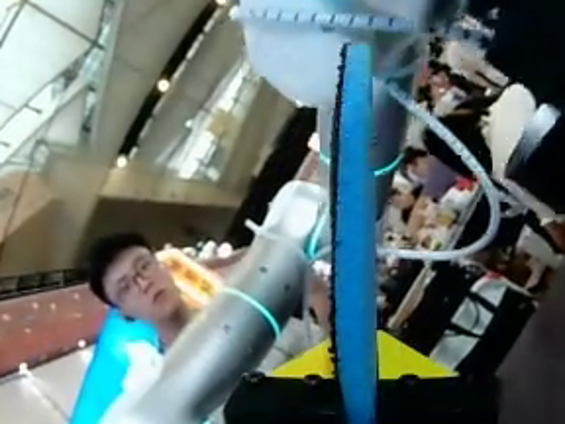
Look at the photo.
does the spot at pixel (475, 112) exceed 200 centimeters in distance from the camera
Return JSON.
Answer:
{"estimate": false}
